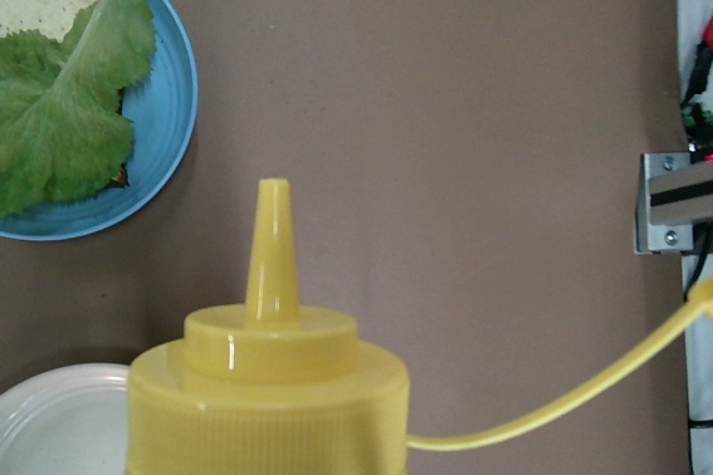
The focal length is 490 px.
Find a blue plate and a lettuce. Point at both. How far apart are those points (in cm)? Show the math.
Blue plate: pixel (161, 104), depth ≈ 33.1 cm
Lettuce: pixel (24, 126), depth ≈ 29.8 cm
Offset across the image ≈ 7.9 cm
Depth offset = 33.1 - 29.8 = 3.3 cm
Total distance = √(offset across the image² + depth offset²) = √(7.9² + 3.3²) = 8.6 cm
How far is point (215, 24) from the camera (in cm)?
34.9
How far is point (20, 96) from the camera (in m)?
0.298
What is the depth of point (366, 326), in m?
0.367
